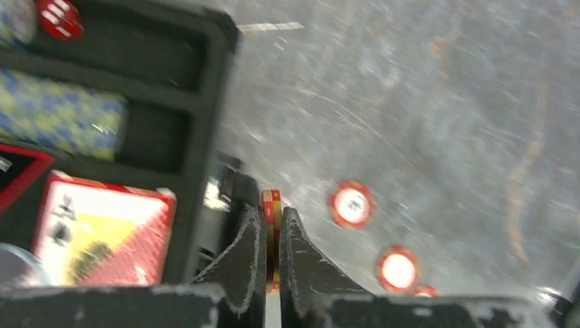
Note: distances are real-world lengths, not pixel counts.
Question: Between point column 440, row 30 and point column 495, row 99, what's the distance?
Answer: Close to 3.5 inches.

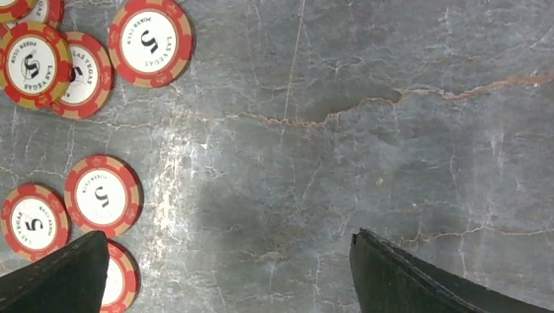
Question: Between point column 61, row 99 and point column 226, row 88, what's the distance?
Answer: Close to 3.1 inches.

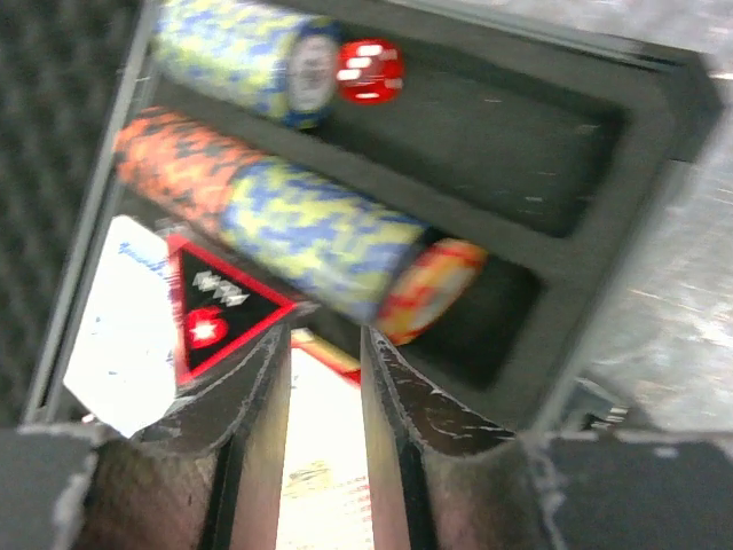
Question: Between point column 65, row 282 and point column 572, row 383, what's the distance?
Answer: Close to 9.1 inches.

